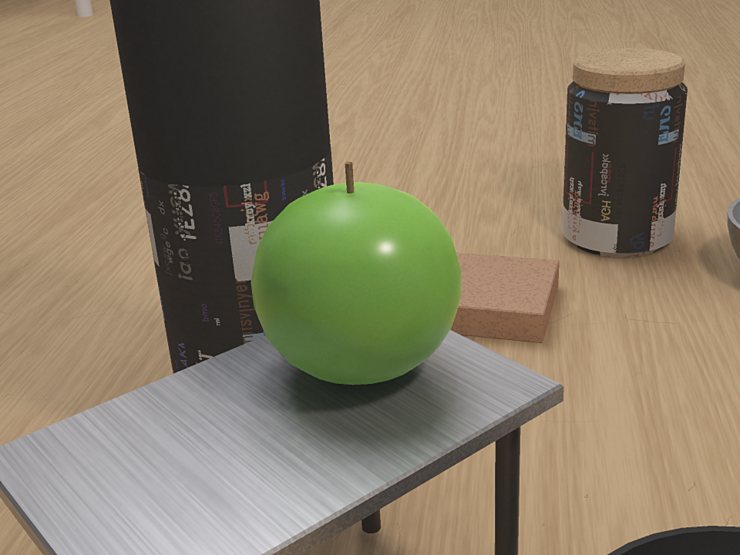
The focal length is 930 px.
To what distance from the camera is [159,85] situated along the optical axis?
374mm

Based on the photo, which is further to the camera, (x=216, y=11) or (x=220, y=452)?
(x=216, y=11)

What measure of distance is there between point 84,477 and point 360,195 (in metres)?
0.124

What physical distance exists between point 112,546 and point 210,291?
168 mm

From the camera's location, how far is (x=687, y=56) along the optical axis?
1.202m

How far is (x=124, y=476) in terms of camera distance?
0.285m

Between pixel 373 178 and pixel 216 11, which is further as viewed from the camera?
pixel 373 178

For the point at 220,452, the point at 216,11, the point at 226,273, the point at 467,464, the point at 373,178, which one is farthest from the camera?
the point at 373,178

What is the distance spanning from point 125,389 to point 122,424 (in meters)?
0.239

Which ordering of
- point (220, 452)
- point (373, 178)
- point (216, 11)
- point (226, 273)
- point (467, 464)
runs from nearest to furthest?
point (220, 452), point (216, 11), point (226, 273), point (467, 464), point (373, 178)

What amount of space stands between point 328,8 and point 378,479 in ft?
4.934

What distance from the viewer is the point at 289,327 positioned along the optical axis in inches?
11.67

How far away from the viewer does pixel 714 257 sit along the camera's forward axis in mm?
659

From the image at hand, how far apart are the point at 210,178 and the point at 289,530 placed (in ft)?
0.575

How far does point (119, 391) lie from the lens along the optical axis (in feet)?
1.771

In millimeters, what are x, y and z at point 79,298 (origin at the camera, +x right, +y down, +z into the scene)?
(-204, 15, 654)

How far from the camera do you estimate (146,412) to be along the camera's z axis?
316mm

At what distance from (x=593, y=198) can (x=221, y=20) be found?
1.193 feet

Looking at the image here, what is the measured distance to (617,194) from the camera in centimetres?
64.0

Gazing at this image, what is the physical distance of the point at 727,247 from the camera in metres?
0.671

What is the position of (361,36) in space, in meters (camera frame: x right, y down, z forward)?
(-0.012, -0.371, 1.434)

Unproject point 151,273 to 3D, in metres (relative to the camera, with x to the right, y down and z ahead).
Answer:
(-0.161, -0.003, 0.686)
